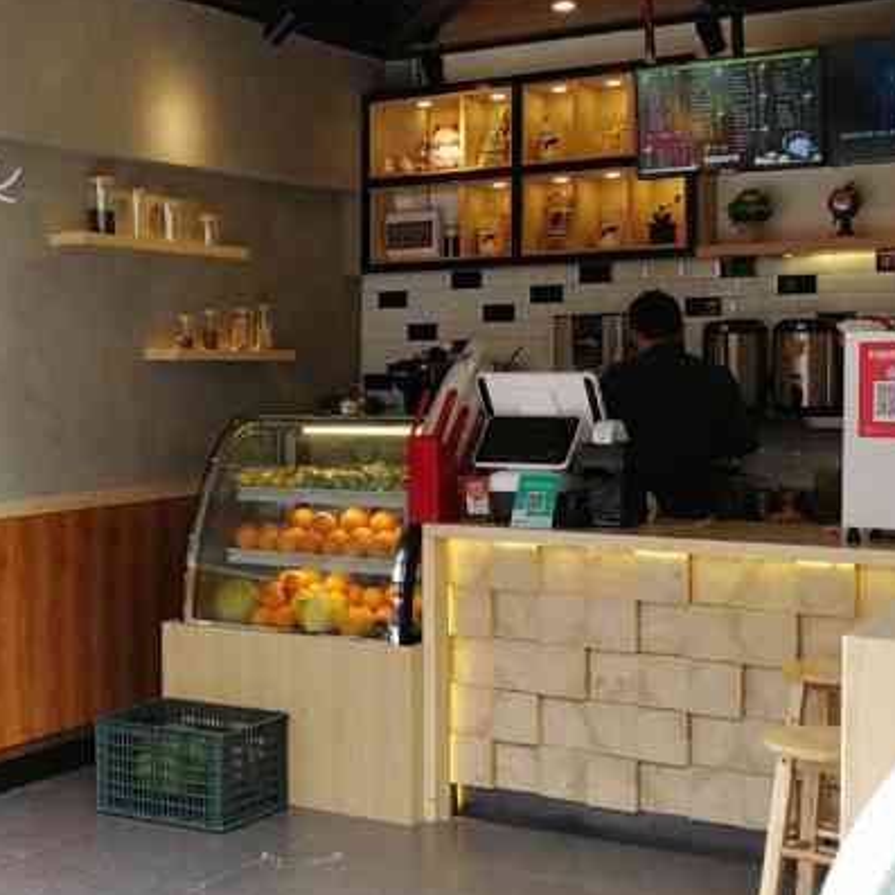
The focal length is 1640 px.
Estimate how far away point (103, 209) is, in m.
5.614
